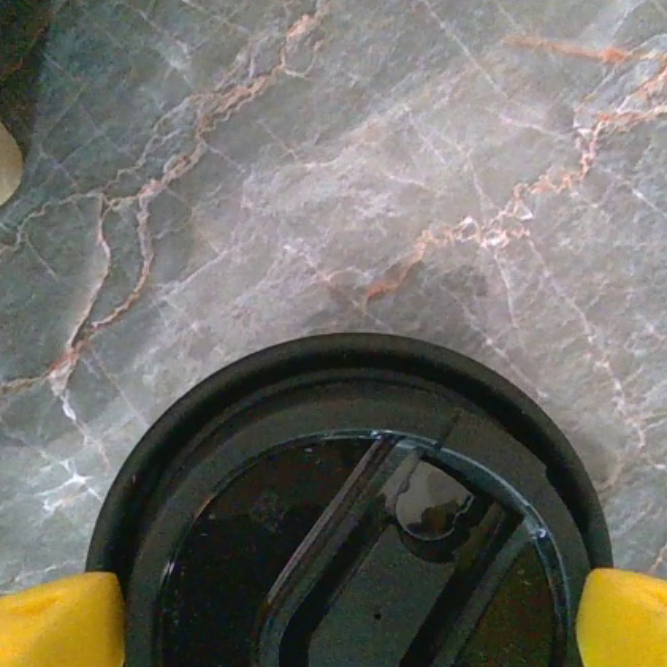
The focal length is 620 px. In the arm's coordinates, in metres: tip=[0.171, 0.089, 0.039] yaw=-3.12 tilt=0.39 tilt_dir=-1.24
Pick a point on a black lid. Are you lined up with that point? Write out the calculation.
Black lid: at (350, 580)
Spot straight below the gripper: (354, 589)
Gap right in the image ~ 0.000 m
Gap up in the image ~ 0.001 m
Image right, in the arm's axes = (cos(yaw), sin(yaw)) = (cos(-3.12), sin(-3.12)) = (-1.000, -0.022)
Image up, in the arm's axes = (-sin(yaw), cos(yaw)) = (0.022, -1.000)
Move = gap right * image right + gap up * image up = 0.000 * (-1.000, -0.022) + 0.001 * (0.022, -1.000) = (0.000, -0.001) m
New position = tip + move = (0.171, 0.089) + (0.000, -0.001) = (0.171, 0.088) m
Distance to move = sqrt(0.000**2 + (-0.001)**2) = 0.001 m
Lined up (within 0.02 m)? 0.001 < 0.02, so yes
